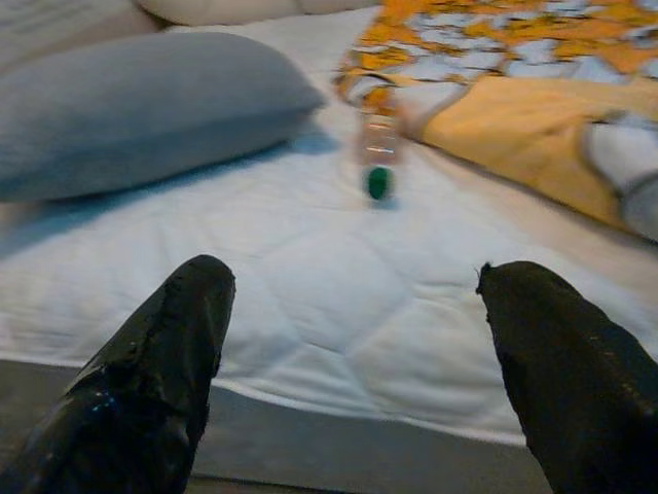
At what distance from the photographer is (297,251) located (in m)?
0.388

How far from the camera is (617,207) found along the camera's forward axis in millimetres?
325

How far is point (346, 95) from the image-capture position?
63.0cm

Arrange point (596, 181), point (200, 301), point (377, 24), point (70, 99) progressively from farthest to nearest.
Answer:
point (377, 24), point (70, 99), point (596, 181), point (200, 301)

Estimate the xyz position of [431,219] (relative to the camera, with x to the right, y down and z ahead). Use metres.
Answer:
(0.094, -0.024, 0.390)

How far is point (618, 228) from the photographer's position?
34.3cm

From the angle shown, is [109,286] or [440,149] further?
[440,149]

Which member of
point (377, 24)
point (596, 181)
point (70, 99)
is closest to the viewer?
point (596, 181)

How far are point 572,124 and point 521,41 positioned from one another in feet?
1.625

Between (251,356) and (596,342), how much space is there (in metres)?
0.322

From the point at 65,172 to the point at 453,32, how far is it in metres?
0.748

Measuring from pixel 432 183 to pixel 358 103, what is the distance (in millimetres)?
232

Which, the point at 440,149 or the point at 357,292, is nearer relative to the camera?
the point at 357,292

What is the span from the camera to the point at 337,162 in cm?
48.6

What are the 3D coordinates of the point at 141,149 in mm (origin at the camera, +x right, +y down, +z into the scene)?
(-196, -100, 438)

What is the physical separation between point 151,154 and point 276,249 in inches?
7.09

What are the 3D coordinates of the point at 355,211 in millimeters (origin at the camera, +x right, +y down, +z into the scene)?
(25, -33, 414)

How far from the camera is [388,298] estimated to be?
0.352 metres

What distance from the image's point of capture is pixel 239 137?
474mm

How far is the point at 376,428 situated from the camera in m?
0.360

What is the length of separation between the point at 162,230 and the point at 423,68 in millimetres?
489

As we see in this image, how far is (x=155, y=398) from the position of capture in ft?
0.204
